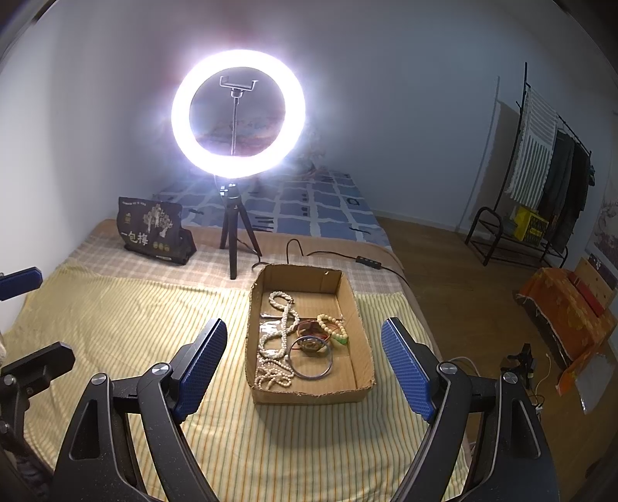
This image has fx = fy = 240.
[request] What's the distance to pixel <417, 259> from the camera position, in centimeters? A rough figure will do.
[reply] Approx. 135 cm.
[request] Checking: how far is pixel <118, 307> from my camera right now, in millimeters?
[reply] Approx. 369 mm.
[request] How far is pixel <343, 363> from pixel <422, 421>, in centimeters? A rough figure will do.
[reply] Approx. 17 cm.
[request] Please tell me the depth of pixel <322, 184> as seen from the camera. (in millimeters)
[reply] Approx. 1257 mm.
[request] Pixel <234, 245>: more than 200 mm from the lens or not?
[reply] Yes.
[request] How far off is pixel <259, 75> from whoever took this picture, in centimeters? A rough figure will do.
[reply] Approx. 33 cm.
